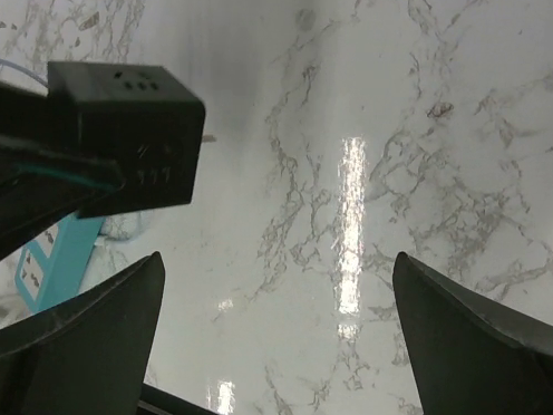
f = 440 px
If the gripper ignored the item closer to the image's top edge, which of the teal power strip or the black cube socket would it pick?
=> The teal power strip
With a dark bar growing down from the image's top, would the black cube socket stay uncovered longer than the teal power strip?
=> No
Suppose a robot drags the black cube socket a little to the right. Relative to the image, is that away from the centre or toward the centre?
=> Toward the centre
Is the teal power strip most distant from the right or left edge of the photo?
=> Right
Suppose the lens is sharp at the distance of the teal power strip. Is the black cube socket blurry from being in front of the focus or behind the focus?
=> In front of the focus
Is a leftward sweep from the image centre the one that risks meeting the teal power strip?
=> Yes
